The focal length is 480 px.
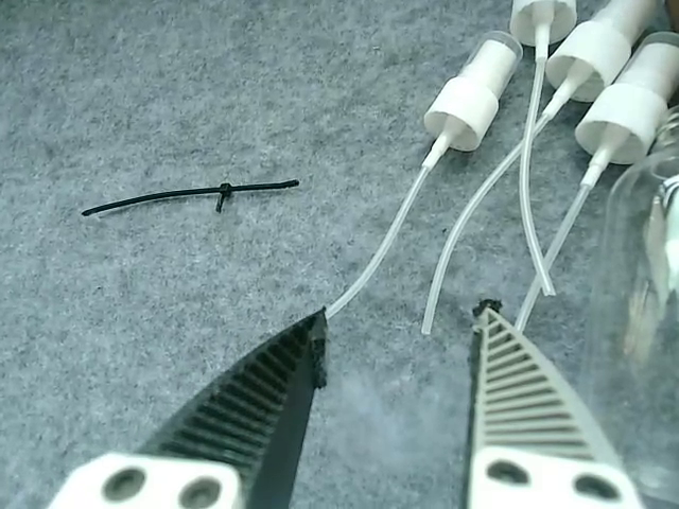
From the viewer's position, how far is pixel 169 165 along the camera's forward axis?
231mm

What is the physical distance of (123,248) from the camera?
0.23 m

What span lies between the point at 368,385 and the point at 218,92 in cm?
15.6

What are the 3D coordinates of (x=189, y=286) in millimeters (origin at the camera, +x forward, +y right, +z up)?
(209, -65, -14)

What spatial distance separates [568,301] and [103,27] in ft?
0.92

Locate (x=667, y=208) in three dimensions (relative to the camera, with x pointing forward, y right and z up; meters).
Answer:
(0.154, 0.106, 0.015)

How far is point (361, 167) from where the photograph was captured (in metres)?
0.20

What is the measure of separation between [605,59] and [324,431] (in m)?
0.16

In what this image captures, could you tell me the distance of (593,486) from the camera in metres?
0.07

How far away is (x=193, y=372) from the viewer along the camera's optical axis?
0.20 m

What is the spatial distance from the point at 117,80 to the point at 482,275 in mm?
215

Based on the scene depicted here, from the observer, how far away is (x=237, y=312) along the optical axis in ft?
0.65

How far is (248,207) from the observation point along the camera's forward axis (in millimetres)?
211

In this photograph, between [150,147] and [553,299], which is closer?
[553,299]

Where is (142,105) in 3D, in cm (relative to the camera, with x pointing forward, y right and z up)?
(24.7, -10.1, 7.6)

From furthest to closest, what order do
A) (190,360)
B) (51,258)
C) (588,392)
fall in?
(51,258) → (190,360) → (588,392)

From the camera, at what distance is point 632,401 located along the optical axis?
15.0 centimetres

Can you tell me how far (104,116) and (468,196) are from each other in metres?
0.19

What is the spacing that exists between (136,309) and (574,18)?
0.696 ft

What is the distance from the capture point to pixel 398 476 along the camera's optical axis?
16.4cm

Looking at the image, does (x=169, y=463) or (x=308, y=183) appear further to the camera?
(x=308, y=183)

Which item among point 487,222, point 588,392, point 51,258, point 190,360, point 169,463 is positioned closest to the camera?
point 169,463

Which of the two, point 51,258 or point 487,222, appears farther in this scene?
point 51,258
